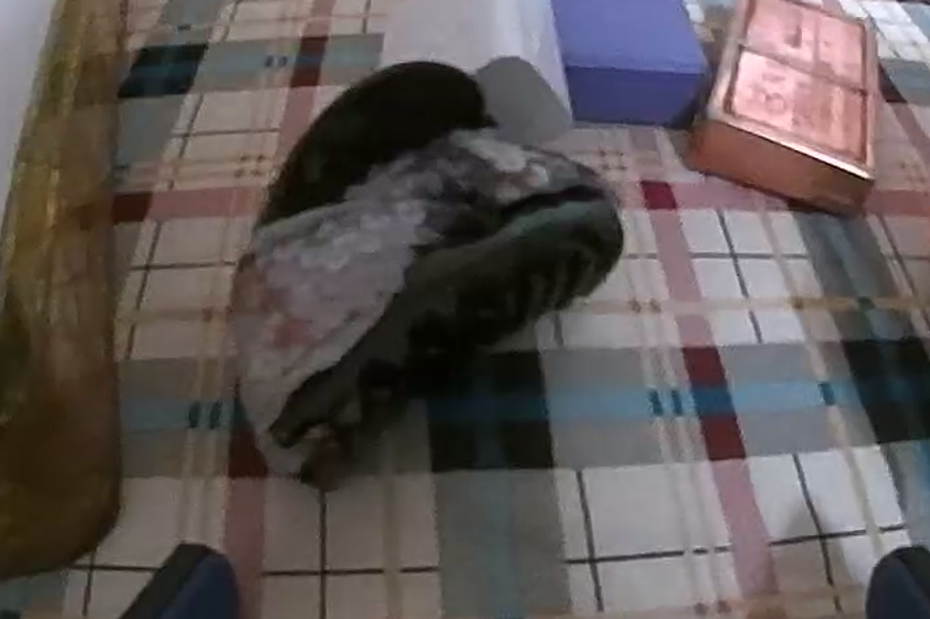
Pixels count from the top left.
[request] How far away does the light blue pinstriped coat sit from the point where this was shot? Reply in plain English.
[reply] I don't see a light blue pinstriped coat.
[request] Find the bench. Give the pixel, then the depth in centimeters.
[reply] I can't tell, because I don't see any bench.
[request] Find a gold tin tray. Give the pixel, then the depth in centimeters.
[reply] (x=38, y=169), 9.7 centimetres
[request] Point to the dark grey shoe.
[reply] (x=416, y=260)
